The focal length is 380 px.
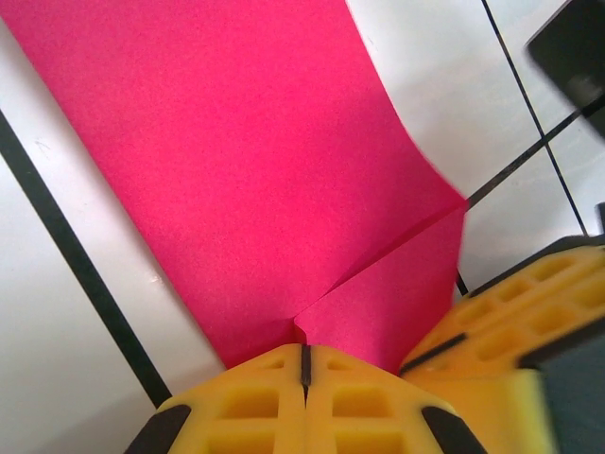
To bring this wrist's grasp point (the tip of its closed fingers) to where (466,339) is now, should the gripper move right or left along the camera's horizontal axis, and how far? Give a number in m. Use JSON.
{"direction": "right", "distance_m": 0.042}

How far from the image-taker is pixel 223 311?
0.295 feet

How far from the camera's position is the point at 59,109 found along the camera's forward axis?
8.0 cm

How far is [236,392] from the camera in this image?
0.071 metres

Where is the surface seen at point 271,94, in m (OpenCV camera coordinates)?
(-0.008, -0.038, 0.106)

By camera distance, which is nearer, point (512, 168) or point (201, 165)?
point (201, 165)

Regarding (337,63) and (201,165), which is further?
(337,63)

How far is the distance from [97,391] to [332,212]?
72mm

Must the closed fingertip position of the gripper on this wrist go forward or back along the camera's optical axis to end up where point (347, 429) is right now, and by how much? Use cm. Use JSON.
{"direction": "back", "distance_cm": 3.5}

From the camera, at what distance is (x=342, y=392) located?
7.1 cm

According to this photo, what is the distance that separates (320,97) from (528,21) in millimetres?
158

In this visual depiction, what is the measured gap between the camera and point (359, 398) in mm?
72

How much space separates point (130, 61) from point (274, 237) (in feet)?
0.178

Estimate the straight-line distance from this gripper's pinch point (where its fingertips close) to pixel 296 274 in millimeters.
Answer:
23

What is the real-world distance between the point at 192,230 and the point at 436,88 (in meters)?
0.113

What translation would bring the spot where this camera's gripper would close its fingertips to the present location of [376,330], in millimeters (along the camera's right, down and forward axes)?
(21, -5, 15)

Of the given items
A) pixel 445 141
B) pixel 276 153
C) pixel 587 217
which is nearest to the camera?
pixel 276 153

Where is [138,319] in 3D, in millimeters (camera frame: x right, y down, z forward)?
(-35, 20, 81)

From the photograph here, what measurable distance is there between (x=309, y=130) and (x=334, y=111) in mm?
12

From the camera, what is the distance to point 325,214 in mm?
109

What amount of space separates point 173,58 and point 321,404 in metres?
0.086

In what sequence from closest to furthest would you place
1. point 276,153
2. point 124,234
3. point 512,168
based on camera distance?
point 124,234, point 276,153, point 512,168

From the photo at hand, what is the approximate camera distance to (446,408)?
64 millimetres

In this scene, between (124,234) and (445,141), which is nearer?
(124,234)

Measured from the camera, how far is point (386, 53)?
135 mm

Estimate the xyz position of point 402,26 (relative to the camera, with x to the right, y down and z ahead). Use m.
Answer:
(0.039, -0.077, 0.142)

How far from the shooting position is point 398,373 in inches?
4.25
